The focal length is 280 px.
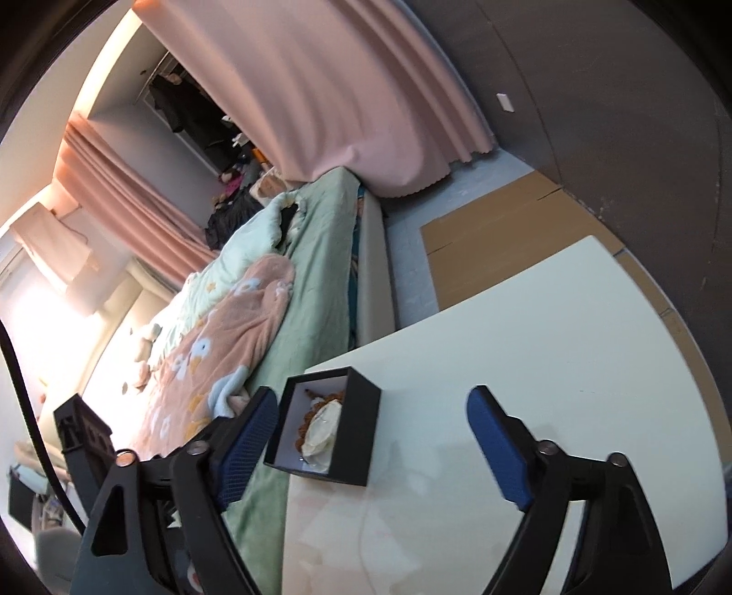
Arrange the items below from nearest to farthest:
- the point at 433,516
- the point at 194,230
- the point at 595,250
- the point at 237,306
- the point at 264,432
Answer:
1. the point at 264,432
2. the point at 433,516
3. the point at 595,250
4. the point at 237,306
5. the point at 194,230

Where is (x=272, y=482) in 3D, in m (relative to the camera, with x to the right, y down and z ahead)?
(-0.133, 0.228, 0.318)

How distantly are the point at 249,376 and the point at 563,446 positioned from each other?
530 mm

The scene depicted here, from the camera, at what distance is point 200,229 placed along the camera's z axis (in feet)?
5.601

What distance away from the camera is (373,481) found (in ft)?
0.801

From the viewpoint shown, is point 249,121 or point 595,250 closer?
point 595,250

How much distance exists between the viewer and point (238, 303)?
62.1 centimetres

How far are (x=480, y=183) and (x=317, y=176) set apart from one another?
0.840m

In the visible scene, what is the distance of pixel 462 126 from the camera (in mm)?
1193

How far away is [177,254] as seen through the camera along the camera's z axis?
170.6 centimetres

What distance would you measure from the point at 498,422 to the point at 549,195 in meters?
1.165

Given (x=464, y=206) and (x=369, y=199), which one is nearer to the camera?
(x=464, y=206)

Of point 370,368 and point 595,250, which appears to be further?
point 370,368

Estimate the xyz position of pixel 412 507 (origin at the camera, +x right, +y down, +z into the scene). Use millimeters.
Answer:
(37, 171, 205)

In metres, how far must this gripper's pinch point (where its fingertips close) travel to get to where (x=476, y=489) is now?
0.146

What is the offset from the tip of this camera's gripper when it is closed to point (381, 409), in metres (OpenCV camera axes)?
(0.011, 0.066, 0.166)

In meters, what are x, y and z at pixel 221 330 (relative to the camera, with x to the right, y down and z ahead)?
(-0.337, 0.035, 0.574)

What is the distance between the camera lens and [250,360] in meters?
0.499

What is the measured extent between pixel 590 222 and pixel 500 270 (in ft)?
1.274

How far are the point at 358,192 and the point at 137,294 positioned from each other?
77.80 inches

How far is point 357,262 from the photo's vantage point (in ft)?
2.963

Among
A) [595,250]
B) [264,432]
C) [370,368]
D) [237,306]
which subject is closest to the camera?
[264,432]

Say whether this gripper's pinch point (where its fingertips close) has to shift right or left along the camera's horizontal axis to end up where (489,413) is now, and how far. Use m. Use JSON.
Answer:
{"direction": "right", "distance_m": 0.041}

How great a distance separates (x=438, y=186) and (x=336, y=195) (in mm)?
746

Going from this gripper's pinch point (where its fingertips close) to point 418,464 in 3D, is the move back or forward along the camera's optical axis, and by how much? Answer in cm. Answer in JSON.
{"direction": "forward", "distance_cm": 10.2}

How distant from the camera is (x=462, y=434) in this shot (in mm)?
224

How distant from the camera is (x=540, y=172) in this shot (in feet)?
3.200
